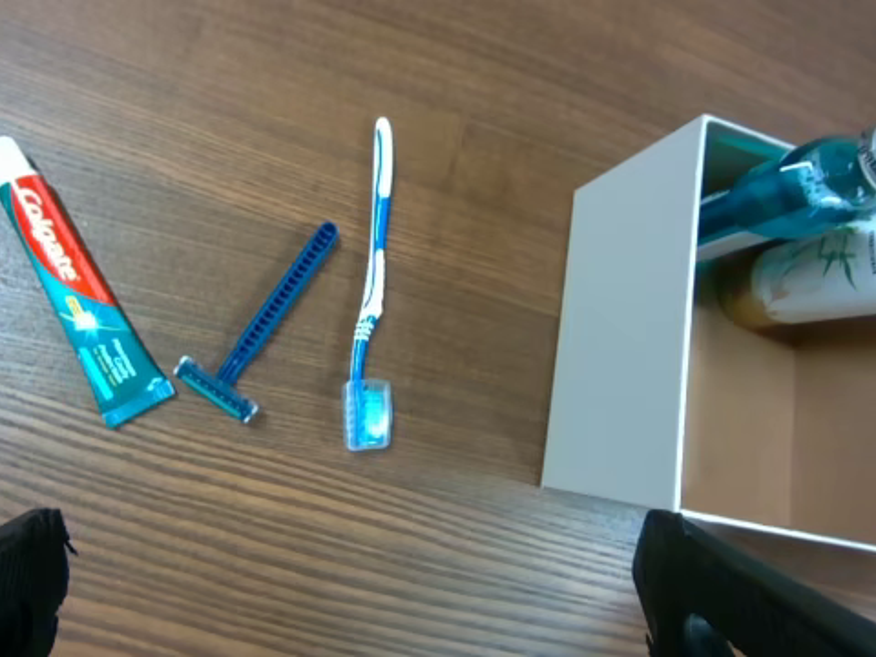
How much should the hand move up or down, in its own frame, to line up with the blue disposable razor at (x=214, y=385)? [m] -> 0.08 metres down
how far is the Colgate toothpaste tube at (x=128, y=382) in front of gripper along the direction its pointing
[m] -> about 0.17 metres
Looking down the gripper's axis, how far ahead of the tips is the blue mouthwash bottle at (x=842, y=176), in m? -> about 0.17 metres
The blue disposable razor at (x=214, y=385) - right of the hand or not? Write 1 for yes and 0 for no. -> 0
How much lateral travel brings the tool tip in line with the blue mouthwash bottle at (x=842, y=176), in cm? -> 20 centimetres to the right
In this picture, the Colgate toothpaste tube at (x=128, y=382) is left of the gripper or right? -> left
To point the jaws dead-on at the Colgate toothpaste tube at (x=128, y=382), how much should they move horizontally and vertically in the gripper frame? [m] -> 0.11 metres to the left / 0.07 metres down
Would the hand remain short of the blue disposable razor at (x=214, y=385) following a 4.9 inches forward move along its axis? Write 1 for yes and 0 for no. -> 1
